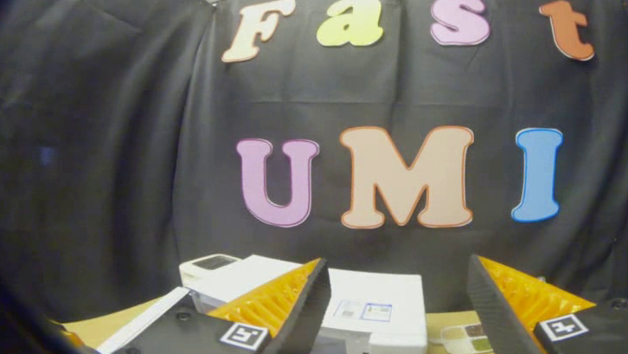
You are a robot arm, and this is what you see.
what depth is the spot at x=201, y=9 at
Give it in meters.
I'd say 0.976 meters.

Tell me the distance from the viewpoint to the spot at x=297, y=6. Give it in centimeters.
84.1 centimeters or so.

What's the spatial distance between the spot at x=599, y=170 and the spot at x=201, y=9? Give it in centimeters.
Roughly 168.9 centimeters in a straight line.

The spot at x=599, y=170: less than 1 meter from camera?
yes

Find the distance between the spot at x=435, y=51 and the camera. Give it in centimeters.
Maybe 69.3 centimeters.

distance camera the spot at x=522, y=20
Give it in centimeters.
Looks like 56.3 centimeters.

